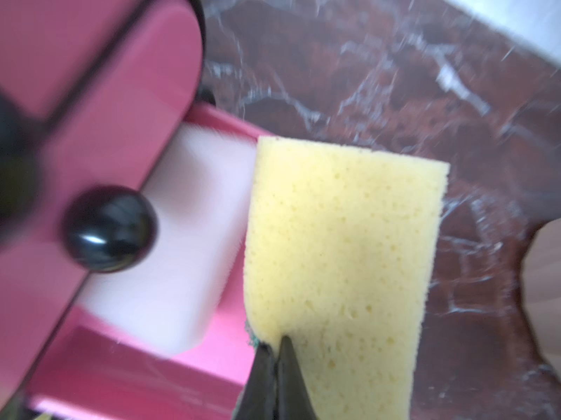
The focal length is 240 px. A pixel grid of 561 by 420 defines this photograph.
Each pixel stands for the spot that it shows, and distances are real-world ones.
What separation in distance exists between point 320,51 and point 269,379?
257 mm

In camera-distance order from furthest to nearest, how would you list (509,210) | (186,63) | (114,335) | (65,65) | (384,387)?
(509,210), (114,335), (186,63), (384,387), (65,65)

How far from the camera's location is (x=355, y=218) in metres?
0.08

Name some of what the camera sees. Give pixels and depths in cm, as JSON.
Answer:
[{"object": "glossy pink drawer", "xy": [147, 378], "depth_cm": 13.9}]

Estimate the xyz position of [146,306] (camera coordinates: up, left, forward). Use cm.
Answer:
(-4.8, 7.1, 12.3)

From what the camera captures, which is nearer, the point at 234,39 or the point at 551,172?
the point at 234,39

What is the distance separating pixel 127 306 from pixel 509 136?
0.37m

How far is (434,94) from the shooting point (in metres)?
0.25

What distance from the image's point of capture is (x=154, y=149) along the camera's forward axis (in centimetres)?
11.3

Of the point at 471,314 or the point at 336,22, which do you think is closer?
the point at 471,314

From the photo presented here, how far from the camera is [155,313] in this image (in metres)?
0.12

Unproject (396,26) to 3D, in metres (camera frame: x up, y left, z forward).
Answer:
(0.184, -0.124, 0.259)

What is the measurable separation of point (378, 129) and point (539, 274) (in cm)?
17.3

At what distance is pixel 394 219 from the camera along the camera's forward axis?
3.07 inches

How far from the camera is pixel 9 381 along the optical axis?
0.08m

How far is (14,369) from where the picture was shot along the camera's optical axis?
84 millimetres

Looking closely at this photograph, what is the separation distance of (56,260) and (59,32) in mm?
68

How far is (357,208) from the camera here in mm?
77
